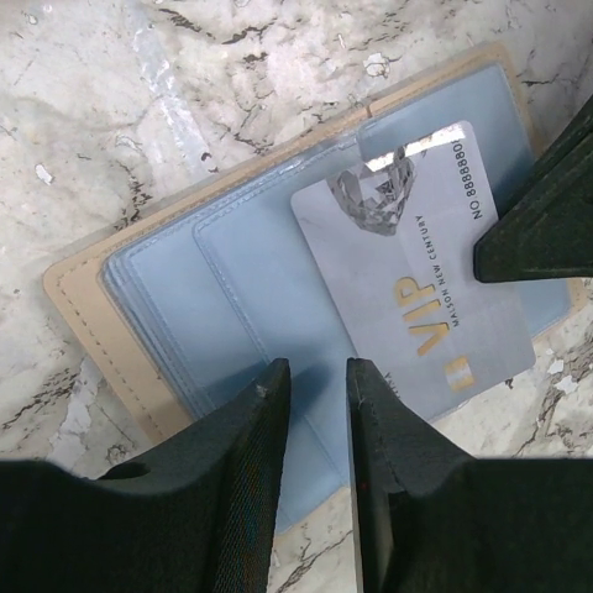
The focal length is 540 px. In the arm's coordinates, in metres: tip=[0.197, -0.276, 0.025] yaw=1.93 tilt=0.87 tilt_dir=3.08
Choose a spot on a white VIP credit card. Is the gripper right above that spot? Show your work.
White VIP credit card: pixel (394, 219)
Spot straight below the gripper: (308, 365)
Offset right in the picture ≈ 0.024 m
Offset up in the picture ≈ 0.041 m
Picture right, in the arm's axes = (cos(yaw), sin(yaw)) = (cos(1.93), sin(1.93)) = (-0.352, 0.936)
Picture up, in the arm's axes = (-sin(yaw), cos(yaw)) = (-0.936, -0.352)
Move = offset right · picture right + offset up · picture up = 0.024 · (-0.352, 0.936) + 0.041 · (-0.936, -0.352) = (-0.047, 0.008) m
Goal = tip + move = (0.197, -0.276) + (-0.047, 0.008) = (0.150, -0.268) m
Distance to move = √((-0.047)² + 0.008²) = 0.048 m
Lined up (within 0.02 m)? 0.048 ≥ 0.02, so no
